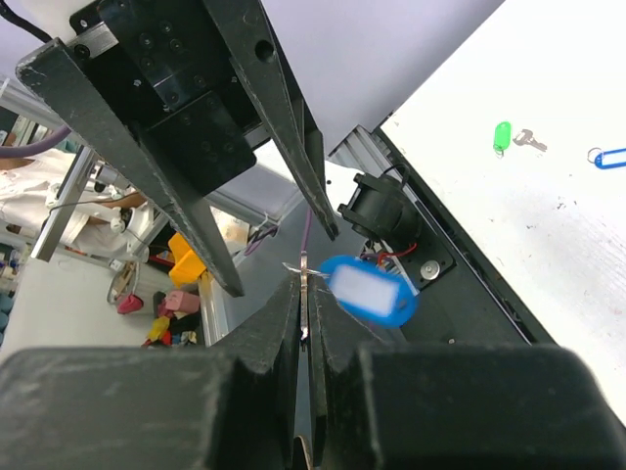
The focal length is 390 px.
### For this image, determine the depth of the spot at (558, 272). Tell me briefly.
Somewhere near 45.2 cm.

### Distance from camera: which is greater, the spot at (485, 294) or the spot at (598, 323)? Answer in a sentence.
The spot at (485, 294) is deeper.

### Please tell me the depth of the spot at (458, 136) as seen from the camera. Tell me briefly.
62.4 cm or so.

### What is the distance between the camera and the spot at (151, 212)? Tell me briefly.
136.3 cm, roughly.

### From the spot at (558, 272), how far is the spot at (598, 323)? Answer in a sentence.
I get 6.8 cm.

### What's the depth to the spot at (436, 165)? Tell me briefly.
Depth: 63.5 cm.

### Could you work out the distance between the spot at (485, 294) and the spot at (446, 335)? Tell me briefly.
Roughly 7.5 cm.

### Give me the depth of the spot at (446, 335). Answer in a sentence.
It's roughly 51.6 cm from the lens.

